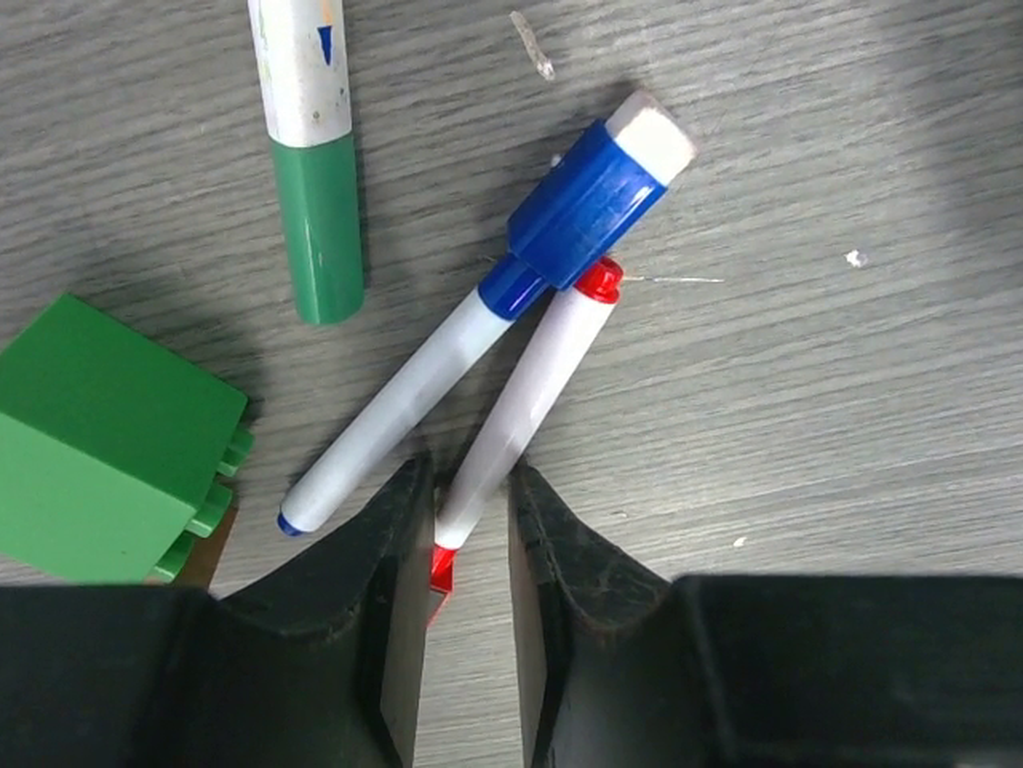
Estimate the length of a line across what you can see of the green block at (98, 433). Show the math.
True span ≈ 4.4 cm
Endpoints: (40, 569), (140, 337)
Span in pixels = sqrt((140 - 40)^2 + (569 - 337)^2) = 253 px
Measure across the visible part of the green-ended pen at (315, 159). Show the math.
True span ≈ 1.2 cm
Endpoints: (273, 163), (354, 156)
Span in pixels = sqrt((354 - 273)^2 + (163 - 156)^2) = 81 px
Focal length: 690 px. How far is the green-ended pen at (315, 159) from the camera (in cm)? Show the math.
Distance from the camera = focal length * true span / span in pixels = 690 * 1.2 / 81 = 10.2 cm
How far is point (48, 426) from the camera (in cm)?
10.5
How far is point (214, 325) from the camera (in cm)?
13.0
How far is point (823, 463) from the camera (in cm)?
15.0
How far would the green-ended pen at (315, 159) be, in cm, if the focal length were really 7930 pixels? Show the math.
Distance from the camera = focal length * true span / span in pixels = 7930 * 1.2 / 81 = 117.5 cm
